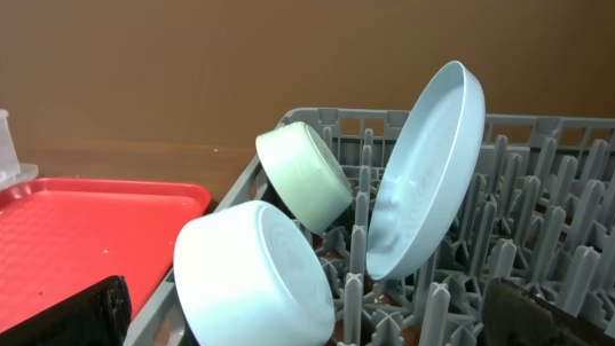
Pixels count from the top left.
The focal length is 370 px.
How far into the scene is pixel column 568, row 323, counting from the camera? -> It's about 0.069 metres away.
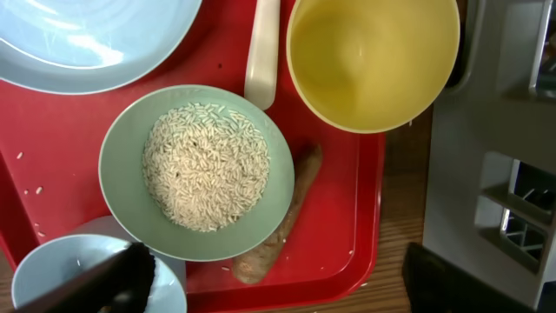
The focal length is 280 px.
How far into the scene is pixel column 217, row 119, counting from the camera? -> It's about 0.200 metres away.
